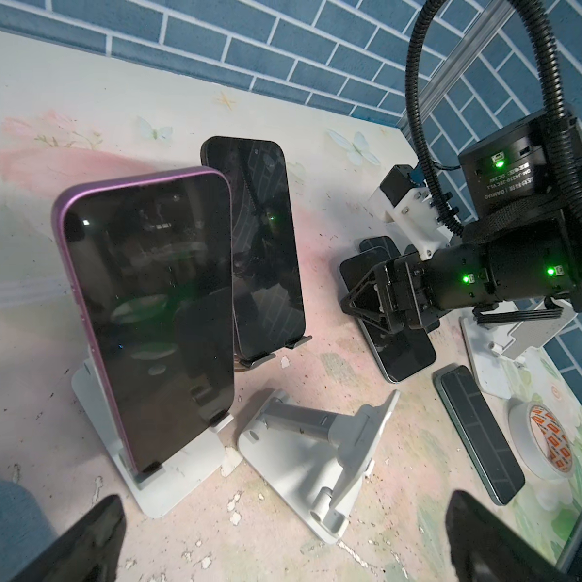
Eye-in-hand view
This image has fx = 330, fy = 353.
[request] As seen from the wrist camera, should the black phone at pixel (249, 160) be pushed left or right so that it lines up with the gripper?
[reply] right
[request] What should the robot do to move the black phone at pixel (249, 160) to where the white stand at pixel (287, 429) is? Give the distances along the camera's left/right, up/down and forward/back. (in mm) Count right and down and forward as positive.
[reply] [+28, +183, +9]
